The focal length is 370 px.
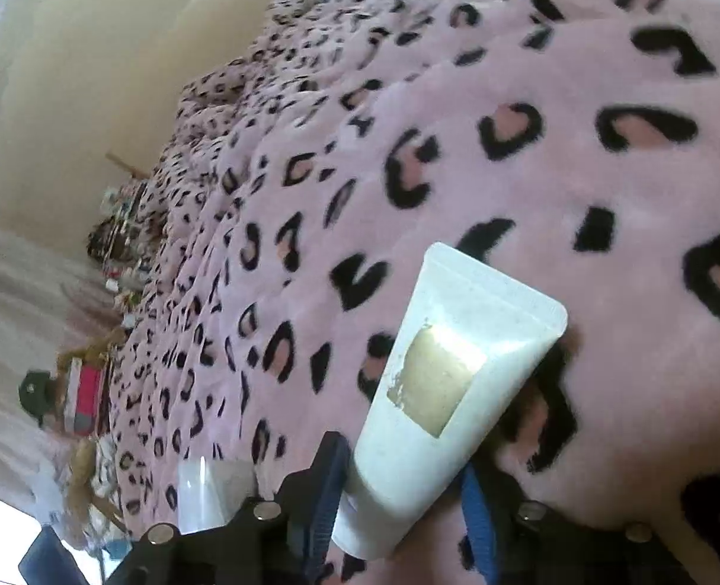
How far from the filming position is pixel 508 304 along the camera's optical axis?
0.07 meters

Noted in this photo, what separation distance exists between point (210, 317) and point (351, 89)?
234 mm

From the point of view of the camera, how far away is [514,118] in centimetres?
12.6

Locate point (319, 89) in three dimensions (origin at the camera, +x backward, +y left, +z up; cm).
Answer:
(-32.3, 4.5, 20.4)

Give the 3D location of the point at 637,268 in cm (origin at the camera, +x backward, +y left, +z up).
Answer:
(-7.3, -7.0, 0.9)

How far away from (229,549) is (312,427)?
0.333ft

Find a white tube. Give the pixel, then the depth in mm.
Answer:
[453, 398], 79 mm

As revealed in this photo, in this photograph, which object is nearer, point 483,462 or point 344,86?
point 483,462

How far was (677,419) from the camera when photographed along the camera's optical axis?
0.05m

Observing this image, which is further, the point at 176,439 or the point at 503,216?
the point at 176,439

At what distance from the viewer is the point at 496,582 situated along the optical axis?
5.4 centimetres

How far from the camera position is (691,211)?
0.212 feet

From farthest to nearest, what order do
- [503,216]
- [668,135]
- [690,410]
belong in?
[503,216] → [668,135] → [690,410]

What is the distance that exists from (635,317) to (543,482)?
47 mm

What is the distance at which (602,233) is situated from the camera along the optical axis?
8.5 centimetres

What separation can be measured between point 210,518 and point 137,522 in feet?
1.38

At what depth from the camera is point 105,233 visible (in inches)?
60.15

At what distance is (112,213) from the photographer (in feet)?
4.91
